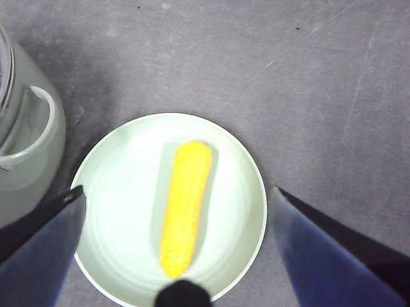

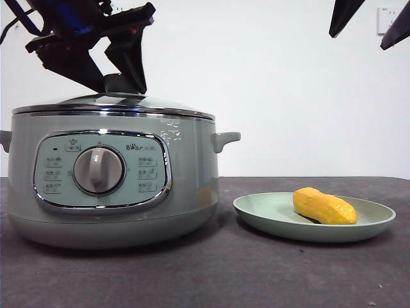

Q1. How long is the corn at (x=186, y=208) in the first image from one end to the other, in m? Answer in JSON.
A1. {"answer_m": 0.133}

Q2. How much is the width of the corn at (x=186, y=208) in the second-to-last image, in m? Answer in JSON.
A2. {"answer_m": 0.031}

